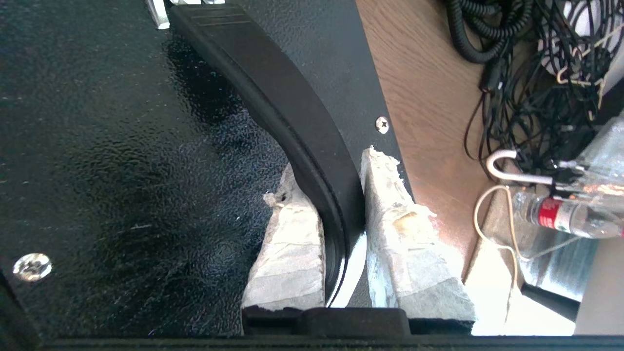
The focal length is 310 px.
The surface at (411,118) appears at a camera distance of 0.517 meters.
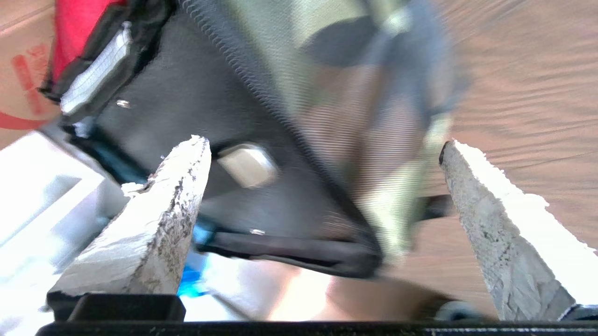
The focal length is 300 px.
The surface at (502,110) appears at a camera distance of 0.245 meters.
